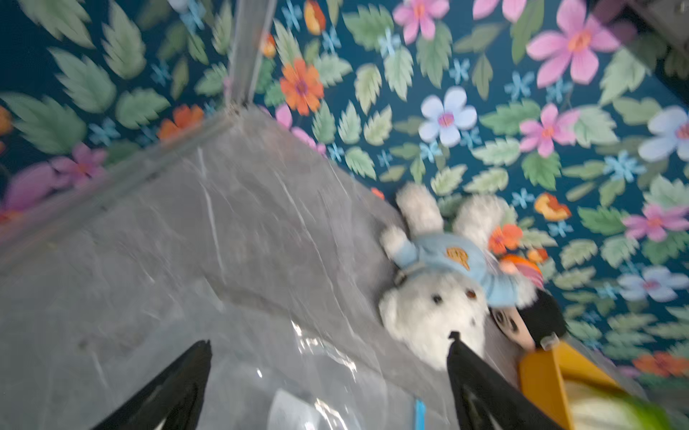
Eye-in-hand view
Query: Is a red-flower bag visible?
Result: Nope.
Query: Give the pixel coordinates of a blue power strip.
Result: Not in view.
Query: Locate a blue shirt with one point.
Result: x=439, y=252
